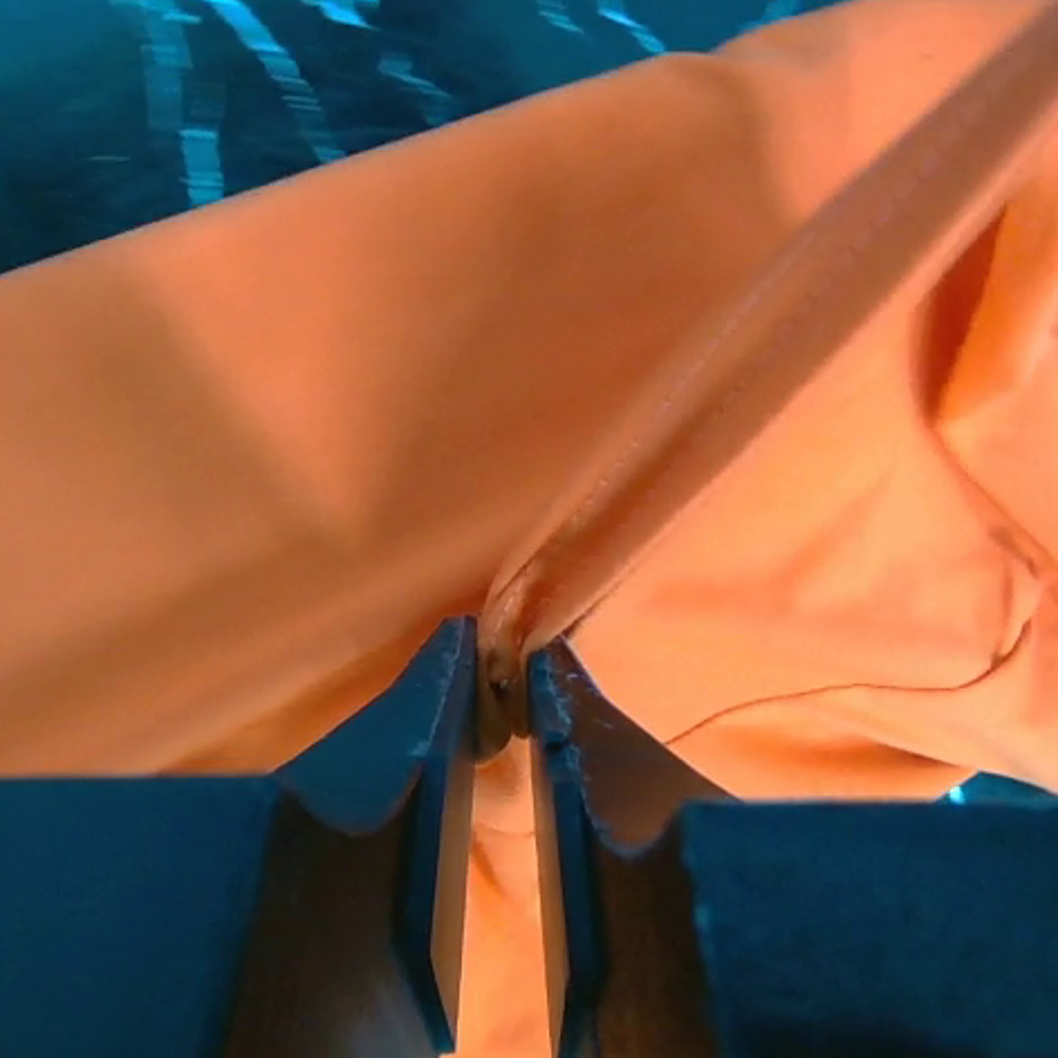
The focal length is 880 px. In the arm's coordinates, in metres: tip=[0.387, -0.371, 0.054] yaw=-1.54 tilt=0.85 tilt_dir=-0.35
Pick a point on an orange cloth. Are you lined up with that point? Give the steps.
Orange cloth: pixel (59, 570)
Where the gripper would land if lowered vertically: (503, 648)
Gap right in the picture: about -0.070 m
Gap up in the picture: about 0.012 m
Picture right, in the arm's axes = (cos(yaw), sin(yaw)) = (cos(-1.54), sin(-1.54)) = (0.031, -1.000)
Picture up, in the arm's axes = (-sin(yaw), cos(yaw)) = (1.000, 0.031)
Move = gap right * picture right + gap up * picture up = -0.070 * (0.031, -1.000) + 0.012 * (1.000, 0.031) = (0.010, 0.070) m
Target = tip + move = (0.387, -0.371) + (0.010, 0.070) = (0.397, -0.301) m
Length of the move = sqrt(0.010^2 + 0.070^2) = 0.071 m
Lined up (within 0.02 m)? 0.071 >= 0.02, so no
